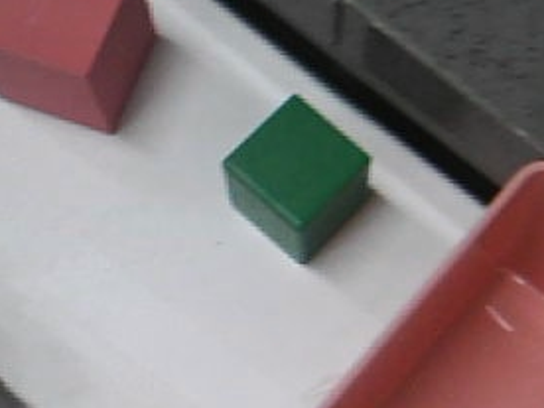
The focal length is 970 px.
**In a coordinate system for this image where y increases upward, would the pink cube at (x=58, y=28) get a lower y value than the green cube at (x=294, y=176)?**
no

**To find the pink cube at (x=58, y=28) in the image after spotting the green cube at (x=294, y=176), should I look left or right?**
left

**Told to pick the object farther left in the photo, which should the robot choose: the pink cube at (x=58, y=28) or the green cube at (x=294, y=176)?**
the pink cube

